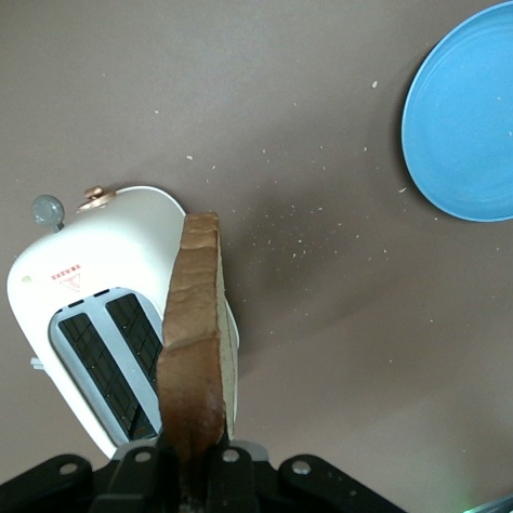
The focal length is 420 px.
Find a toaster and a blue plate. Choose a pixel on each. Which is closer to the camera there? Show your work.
Toaster: at (88, 286), depth ≈ 30.6 cm
Blue plate: at (485, 105), depth ≈ 41.1 cm
Comparison: 30.6 < 41.1
Closer: toaster
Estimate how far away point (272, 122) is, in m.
0.424
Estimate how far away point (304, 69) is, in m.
0.408
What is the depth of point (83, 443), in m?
0.554
